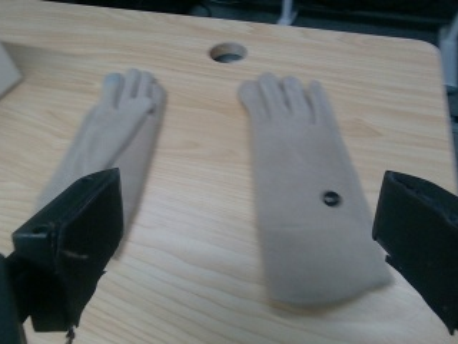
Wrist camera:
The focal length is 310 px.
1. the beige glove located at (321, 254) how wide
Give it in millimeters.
87 mm or so.
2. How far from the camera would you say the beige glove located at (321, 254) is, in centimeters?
The camera is 21.5 cm from the beige glove located at (321, 254).
